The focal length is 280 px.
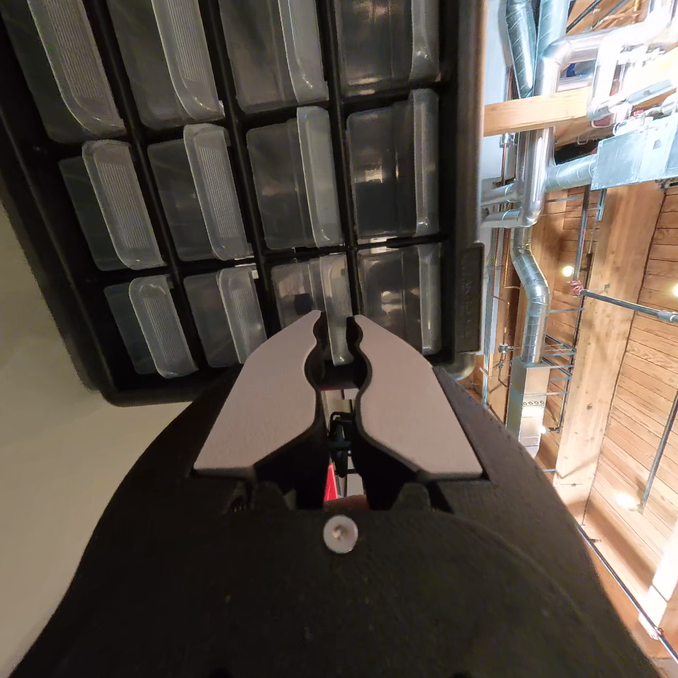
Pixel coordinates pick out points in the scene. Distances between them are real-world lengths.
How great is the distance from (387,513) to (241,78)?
16.9 centimetres

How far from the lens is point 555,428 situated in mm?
3936

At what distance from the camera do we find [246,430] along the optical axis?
7.2 centimetres

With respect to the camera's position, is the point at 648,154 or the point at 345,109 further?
the point at 648,154

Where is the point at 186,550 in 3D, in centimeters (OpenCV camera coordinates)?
(-2.5, 3.5, 4.7)

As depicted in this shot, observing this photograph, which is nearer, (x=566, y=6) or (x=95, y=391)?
(x=95, y=391)

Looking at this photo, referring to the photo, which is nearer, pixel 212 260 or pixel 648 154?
pixel 212 260

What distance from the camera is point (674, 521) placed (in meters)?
2.555

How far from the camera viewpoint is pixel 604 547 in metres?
3.394

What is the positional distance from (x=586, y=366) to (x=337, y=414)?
264.7 cm

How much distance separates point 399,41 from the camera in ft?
0.368

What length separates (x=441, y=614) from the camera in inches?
1.61

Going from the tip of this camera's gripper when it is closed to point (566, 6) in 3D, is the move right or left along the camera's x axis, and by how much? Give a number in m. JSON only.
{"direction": "right", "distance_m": 1.891}

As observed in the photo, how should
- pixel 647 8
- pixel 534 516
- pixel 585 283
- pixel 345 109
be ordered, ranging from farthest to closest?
pixel 585 283 > pixel 647 8 > pixel 345 109 > pixel 534 516

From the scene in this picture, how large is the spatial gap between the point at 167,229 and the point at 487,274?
4949 millimetres

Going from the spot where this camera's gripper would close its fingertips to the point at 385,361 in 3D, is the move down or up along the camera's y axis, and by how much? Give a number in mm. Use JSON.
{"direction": "down", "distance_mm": 18}

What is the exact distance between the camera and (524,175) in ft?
8.775

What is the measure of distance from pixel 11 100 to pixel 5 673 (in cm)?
24.0

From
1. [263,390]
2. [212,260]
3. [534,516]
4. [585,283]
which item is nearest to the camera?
[534,516]

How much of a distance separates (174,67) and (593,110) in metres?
2.976

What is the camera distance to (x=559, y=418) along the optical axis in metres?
3.967

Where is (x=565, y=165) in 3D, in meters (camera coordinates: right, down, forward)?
(1.924, -1.469, 2.413)

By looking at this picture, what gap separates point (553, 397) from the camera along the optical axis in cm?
409.5

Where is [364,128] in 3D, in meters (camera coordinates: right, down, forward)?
(0.011, -0.093, 0.126)

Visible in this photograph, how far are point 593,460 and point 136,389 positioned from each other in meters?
4.672

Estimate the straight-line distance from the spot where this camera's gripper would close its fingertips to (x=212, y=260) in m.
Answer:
0.074

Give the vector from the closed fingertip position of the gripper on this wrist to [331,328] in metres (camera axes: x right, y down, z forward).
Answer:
(-0.004, 0.005, 0.005)
